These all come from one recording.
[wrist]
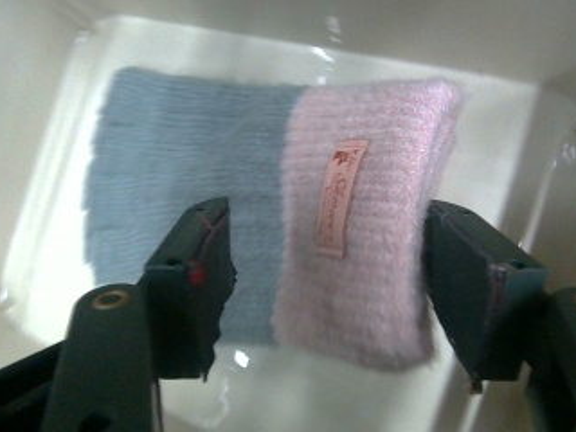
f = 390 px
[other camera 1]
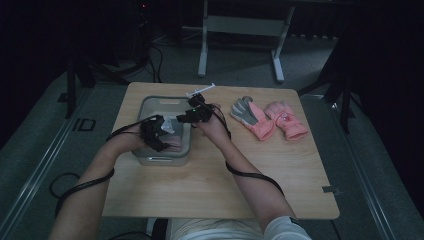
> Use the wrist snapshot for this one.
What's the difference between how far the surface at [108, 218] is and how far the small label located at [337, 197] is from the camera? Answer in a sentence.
How much farther the surface at [108, 218] is than the small label located at [337, 197] from the camera: 5.4 cm.
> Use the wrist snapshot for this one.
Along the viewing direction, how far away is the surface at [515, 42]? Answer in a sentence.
The photo places the surface at [515, 42] at a depth of 12.3 cm.
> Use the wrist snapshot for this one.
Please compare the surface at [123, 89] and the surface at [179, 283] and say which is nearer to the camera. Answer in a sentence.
Between the surface at [123, 89] and the surface at [179, 283], the one that comes first in depth is the surface at [179, 283].
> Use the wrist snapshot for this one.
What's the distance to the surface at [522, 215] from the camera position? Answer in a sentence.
From where the picture was taken, the surface at [522, 215] is about 13.5 cm away.
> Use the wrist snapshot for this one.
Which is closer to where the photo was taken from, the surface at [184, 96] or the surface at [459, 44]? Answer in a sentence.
The surface at [184, 96] and the surface at [459, 44] differ in depth, and the closer of them is the surface at [459, 44].
